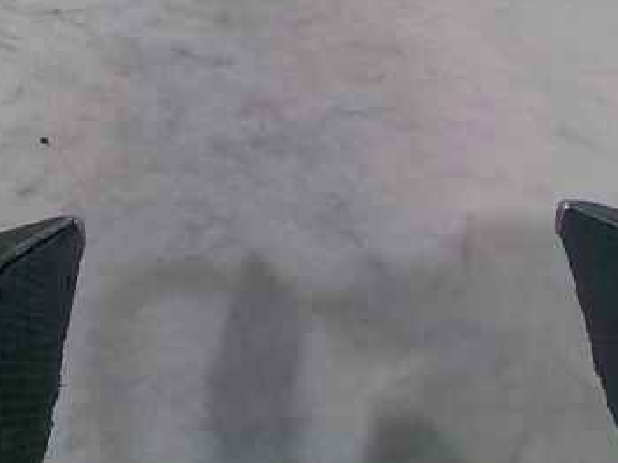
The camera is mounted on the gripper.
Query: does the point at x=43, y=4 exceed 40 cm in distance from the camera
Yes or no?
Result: No
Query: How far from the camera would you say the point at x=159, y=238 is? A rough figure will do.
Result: ~18 cm
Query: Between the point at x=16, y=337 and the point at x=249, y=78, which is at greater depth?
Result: The point at x=249, y=78
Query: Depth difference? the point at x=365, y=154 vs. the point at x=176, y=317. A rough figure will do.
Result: ~3 cm
